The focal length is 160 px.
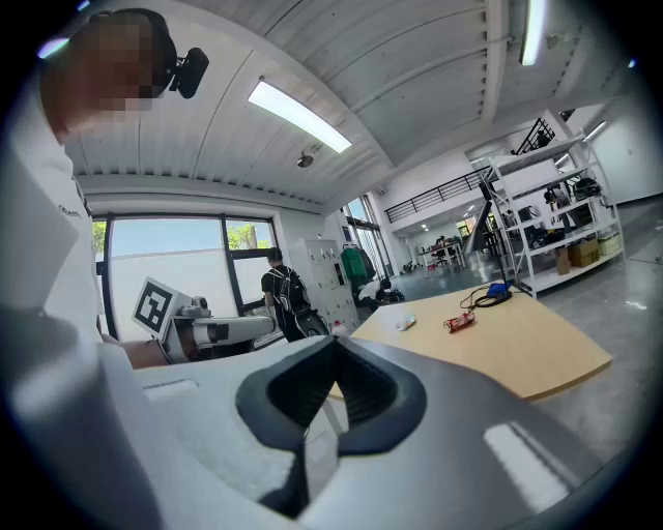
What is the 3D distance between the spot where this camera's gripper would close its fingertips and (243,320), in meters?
0.14

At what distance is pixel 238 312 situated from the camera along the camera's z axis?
6.381 feet

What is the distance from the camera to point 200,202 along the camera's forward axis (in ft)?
5.45

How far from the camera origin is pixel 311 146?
1.77 meters

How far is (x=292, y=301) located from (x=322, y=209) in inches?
95.22

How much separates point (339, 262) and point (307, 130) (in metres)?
2.12

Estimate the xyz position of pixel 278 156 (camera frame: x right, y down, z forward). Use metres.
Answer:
(-0.765, -1.364, 1.779)

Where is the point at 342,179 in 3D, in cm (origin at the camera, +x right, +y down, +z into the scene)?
(11.5, -151.7, 275.4)

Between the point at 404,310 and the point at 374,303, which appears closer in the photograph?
the point at 404,310

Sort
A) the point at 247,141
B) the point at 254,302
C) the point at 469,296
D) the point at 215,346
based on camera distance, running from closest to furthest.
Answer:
1. the point at 215,346
2. the point at 469,296
3. the point at 247,141
4. the point at 254,302

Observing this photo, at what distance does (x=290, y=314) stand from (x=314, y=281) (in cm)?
69.3

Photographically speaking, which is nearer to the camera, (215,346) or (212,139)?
(215,346)

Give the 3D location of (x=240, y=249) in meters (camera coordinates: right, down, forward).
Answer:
(-1.485, -0.159, 2.220)

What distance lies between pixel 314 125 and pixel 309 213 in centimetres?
218.7

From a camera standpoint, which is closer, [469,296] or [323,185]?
[469,296]

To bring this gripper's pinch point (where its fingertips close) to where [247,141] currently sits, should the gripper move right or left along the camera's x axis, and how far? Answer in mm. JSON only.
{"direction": "left", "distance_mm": 995}

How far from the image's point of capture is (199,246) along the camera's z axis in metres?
1.80

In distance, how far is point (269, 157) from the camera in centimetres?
174.7

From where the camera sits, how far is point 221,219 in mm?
2067

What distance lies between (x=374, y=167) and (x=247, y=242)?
8.513 feet

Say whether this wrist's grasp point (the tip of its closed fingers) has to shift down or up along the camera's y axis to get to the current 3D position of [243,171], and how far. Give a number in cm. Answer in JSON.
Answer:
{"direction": "up", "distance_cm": 127.4}

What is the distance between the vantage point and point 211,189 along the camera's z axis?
1723 mm

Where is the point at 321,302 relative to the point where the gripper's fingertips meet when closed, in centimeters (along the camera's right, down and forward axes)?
(-21.0, 58.3, 217.4)

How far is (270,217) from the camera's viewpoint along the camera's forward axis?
9.166 ft

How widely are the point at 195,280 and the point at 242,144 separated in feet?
5.89

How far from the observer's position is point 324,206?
345.2 centimetres

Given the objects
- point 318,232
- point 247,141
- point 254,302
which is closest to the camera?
point 247,141
